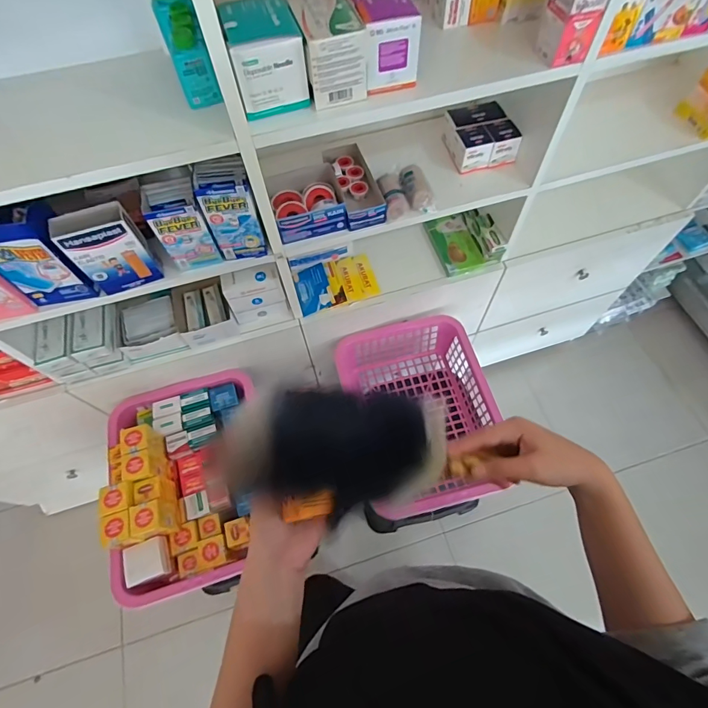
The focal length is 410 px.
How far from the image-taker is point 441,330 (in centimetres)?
99.9

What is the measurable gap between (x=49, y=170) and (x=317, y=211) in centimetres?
43.0

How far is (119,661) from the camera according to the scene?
1198 millimetres

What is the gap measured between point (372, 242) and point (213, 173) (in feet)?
1.452

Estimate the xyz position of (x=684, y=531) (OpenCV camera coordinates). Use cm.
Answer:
(117.2, 62.5, 147.2)

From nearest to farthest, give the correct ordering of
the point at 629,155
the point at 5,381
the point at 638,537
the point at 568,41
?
1. the point at 638,537
2. the point at 568,41
3. the point at 5,381
4. the point at 629,155

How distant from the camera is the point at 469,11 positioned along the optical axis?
1.944ft

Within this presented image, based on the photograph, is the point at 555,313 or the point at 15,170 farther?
the point at 555,313

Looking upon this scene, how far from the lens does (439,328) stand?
0.996m

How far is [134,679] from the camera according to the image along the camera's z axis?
1189 mm

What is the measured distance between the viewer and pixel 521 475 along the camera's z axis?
1.263ft

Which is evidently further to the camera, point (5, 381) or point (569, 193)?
point (569, 193)

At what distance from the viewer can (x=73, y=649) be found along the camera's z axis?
4.012 feet

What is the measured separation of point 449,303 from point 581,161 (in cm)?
53.7

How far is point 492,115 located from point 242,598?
0.885 meters

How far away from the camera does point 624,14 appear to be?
52.3 centimetres

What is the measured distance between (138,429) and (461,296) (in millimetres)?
787

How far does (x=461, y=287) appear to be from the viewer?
3.346ft

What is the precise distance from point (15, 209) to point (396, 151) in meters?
0.657

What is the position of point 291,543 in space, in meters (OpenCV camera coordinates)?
(-0.053, 0.161, 0.361)

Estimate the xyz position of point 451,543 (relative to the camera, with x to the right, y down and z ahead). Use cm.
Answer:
(29.9, 57.8, 128.6)

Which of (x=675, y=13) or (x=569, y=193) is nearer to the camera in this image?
(x=675, y=13)

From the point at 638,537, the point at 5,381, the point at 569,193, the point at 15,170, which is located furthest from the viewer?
the point at 569,193
